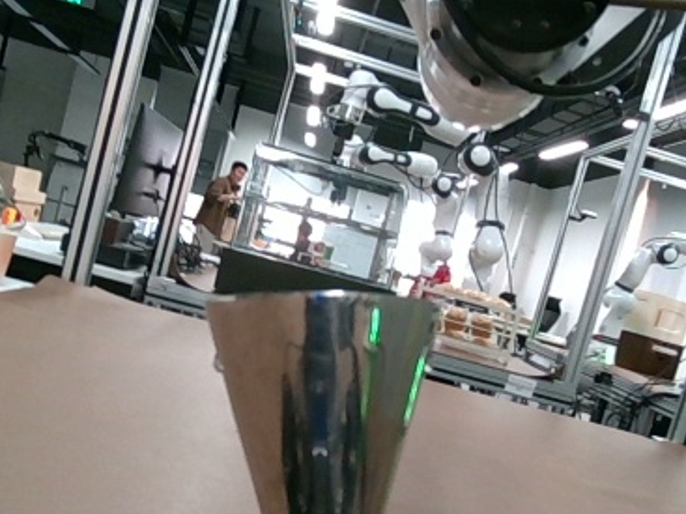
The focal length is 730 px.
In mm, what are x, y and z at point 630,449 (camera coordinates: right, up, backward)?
(466, -312, -1130)

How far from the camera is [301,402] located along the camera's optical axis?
124 mm

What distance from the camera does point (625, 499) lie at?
0.773m

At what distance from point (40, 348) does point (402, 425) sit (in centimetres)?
72.3

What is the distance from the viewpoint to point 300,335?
0.122 m

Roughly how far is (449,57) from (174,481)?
32.1cm

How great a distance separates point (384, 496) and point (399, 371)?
1.02 inches

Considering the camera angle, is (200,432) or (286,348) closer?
(286,348)

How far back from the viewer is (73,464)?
46.6cm

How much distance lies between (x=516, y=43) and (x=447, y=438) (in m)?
0.578

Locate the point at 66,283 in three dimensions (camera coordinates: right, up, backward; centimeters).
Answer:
(-47.6, -4.8, -126.6)

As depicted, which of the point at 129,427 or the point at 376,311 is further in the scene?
the point at 129,427

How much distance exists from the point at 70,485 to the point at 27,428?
0.317 feet

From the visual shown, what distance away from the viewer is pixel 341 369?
0.123 meters

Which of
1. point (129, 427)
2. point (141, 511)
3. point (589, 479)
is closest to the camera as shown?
point (141, 511)

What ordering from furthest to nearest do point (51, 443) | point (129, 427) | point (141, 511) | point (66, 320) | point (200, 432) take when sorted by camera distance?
point (66, 320), point (200, 432), point (129, 427), point (51, 443), point (141, 511)

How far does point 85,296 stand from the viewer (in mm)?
1217

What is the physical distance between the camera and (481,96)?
429mm

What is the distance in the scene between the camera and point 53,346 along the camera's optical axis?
0.788m

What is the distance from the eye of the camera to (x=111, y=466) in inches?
18.86

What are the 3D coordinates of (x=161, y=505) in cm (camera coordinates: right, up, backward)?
(-11.1, -15.2, -43.4)

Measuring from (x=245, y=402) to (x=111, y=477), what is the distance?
37.4 cm
